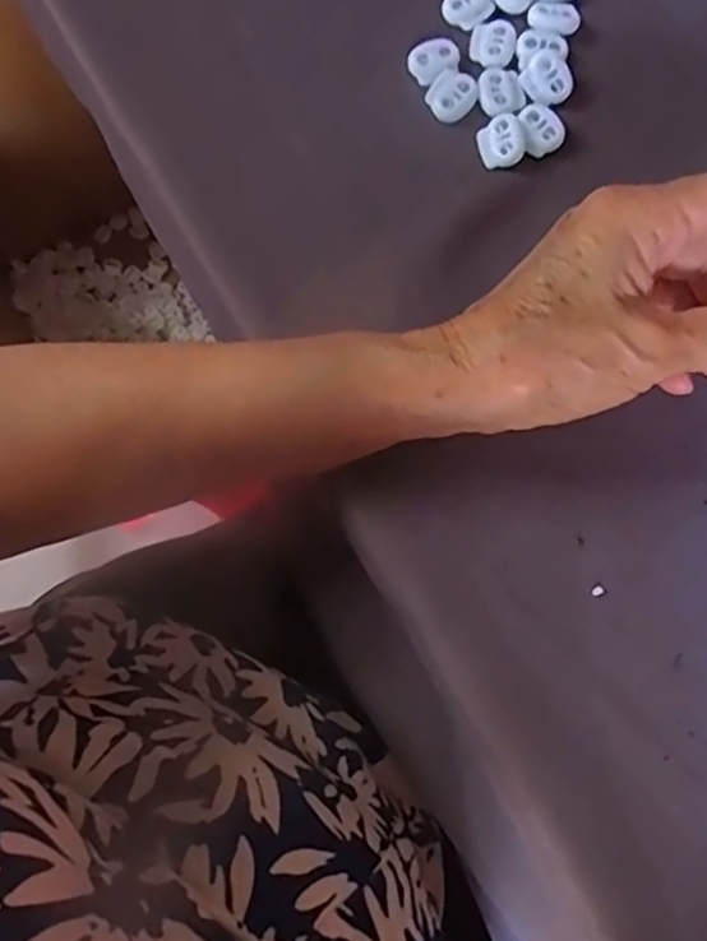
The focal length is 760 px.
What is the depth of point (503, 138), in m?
0.320
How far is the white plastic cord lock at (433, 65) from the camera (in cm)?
32.9
